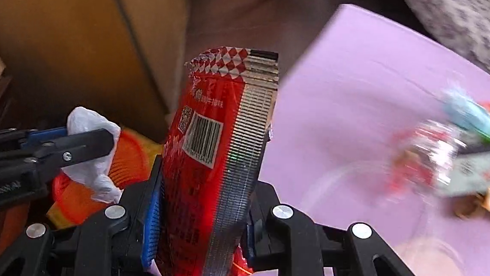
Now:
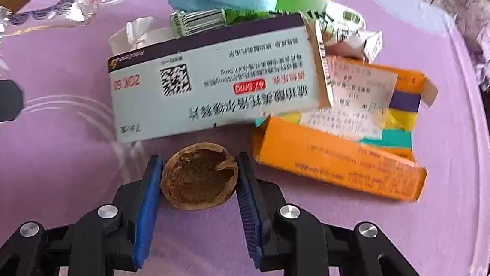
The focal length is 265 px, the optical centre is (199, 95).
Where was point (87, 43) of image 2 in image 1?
[387, 121]
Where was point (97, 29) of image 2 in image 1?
[388, 110]
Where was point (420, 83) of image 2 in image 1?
out of view
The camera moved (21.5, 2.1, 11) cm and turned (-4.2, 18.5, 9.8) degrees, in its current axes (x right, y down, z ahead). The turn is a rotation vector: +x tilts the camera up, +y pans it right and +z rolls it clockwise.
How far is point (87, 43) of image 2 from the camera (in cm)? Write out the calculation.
Match in image 1: (387, 121)
Lens distortion: too large to triangulate
Estimated depth ≈ 19.4 cm
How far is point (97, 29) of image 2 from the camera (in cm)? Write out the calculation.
Match in image 1: (388, 110)
Lens distortion: too large to triangulate
Estimated depth ≈ 20.4 cm
